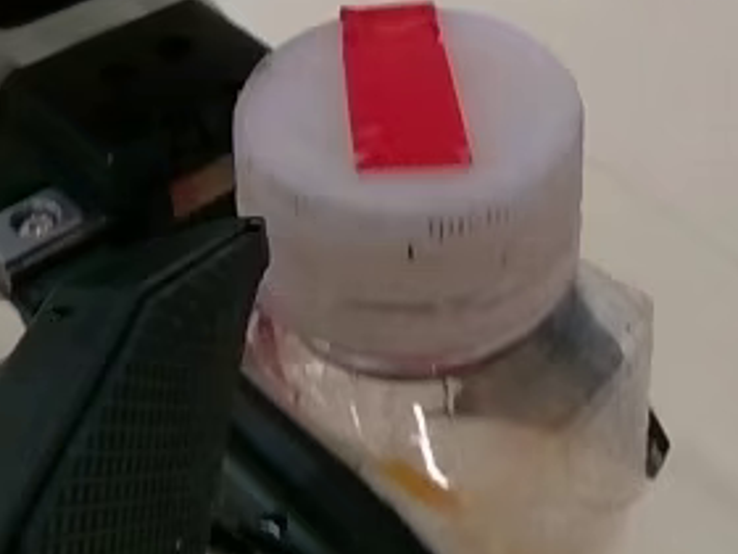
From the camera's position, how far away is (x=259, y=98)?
13.6 centimetres

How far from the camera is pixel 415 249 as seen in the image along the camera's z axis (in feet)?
0.389

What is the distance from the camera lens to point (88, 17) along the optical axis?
0.168 meters

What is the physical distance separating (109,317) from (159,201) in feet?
0.272

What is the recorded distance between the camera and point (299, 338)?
5.40 inches

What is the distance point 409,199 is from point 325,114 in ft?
0.068

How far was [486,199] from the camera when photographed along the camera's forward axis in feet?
0.384

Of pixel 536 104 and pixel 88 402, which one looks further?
pixel 536 104

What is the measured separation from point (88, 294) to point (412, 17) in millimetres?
75

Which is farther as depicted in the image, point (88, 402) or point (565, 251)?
point (565, 251)

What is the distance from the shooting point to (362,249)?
0.120 meters

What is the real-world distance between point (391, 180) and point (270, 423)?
0.038 m

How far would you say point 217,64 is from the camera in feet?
0.558

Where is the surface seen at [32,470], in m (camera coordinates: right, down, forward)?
(-0.020, 0.011, 0.066)

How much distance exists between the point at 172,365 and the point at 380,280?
0.144 ft

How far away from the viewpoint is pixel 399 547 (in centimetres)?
13.1

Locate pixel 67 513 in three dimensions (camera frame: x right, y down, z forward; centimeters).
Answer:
(-1.8, 1.4, 6.7)

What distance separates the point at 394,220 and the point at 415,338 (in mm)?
18

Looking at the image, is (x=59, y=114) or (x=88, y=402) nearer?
(x=88, y=402)

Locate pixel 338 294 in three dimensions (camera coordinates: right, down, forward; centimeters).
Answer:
(-0.3, 0.2, 12.6)

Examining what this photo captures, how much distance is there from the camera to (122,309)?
0.260 feet
